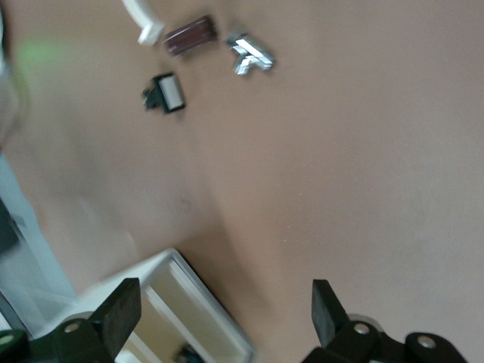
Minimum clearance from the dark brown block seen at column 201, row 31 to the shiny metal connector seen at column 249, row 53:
0.015 m
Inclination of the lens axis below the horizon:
54°
